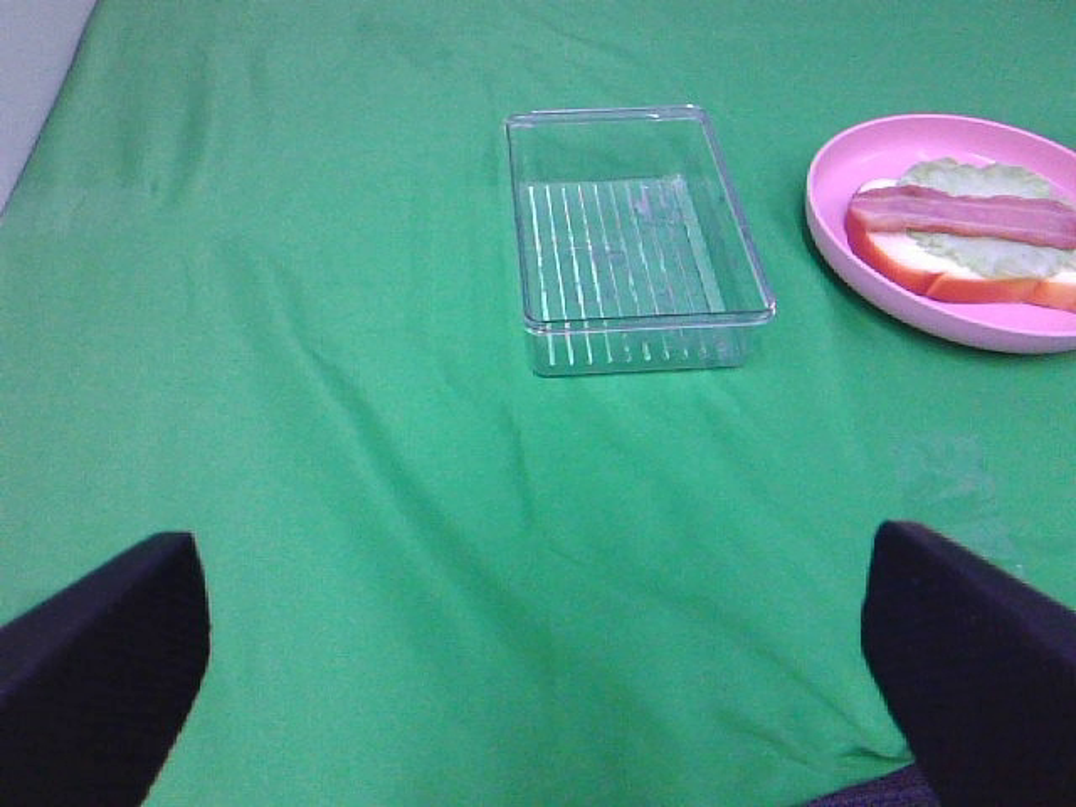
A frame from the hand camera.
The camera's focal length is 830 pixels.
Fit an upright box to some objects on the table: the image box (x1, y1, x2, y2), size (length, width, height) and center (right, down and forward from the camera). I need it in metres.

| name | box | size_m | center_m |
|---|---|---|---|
| clear plastic container | [506, 106, 775, 375] | [0.192, 0.130, 0.047] | [0.053, -0.104, 0.503] |

